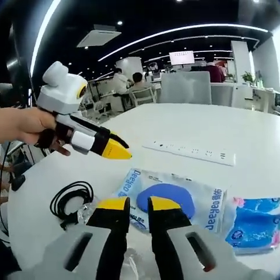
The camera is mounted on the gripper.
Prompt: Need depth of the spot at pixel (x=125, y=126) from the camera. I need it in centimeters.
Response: I'd estimate 66.0 centimetres.

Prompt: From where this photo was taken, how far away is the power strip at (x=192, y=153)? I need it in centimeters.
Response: It's roughly 34.4 centimetres from the lens.

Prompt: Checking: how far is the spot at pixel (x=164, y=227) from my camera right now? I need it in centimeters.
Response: Approximately 6.1 centimetres.

